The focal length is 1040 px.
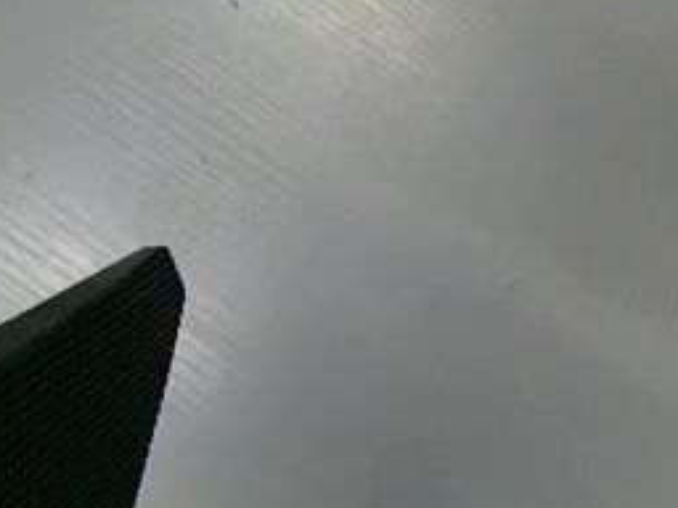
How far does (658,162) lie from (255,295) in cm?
15.1

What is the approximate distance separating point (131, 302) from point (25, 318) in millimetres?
18

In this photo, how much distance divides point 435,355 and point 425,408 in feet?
0.06

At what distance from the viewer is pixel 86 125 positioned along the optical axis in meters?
0.36

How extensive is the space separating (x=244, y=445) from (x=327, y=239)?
78 mm

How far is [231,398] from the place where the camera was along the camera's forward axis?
376mm

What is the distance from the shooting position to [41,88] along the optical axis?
1.192ft

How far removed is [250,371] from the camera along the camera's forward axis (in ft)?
1.23

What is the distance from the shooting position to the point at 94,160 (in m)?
0.37

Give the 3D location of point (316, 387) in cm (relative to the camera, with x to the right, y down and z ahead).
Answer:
(-0.7, 4.6, 37.5)

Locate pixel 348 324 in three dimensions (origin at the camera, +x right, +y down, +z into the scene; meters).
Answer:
(0.004, 0.024, 0.372)

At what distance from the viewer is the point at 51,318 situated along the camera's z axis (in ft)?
0.39

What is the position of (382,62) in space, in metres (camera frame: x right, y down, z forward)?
(0.016, -0.067, 0.360)

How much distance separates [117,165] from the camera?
0.37m

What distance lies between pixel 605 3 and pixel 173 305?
0.25 metres

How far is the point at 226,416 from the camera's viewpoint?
0.38 metres

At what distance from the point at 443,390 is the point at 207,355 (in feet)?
0.27

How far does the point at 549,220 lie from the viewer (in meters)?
0.37
